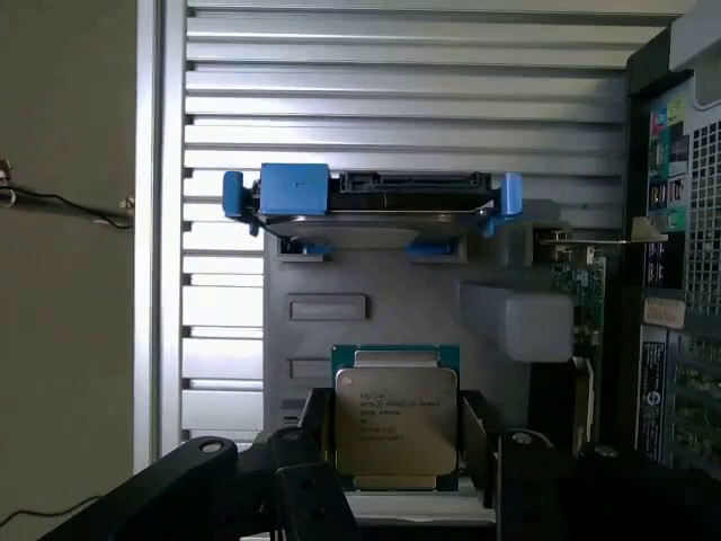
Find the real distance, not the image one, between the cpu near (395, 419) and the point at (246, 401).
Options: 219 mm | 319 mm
219 mm
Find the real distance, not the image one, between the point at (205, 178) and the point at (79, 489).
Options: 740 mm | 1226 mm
1226 mm
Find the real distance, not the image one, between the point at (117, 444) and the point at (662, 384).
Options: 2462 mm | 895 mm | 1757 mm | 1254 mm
1254 mm
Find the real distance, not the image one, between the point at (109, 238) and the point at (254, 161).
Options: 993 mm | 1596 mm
993 mm
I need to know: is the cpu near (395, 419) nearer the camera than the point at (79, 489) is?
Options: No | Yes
Yes
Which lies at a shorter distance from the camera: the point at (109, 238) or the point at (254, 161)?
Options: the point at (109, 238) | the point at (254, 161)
the point at (254, 161)
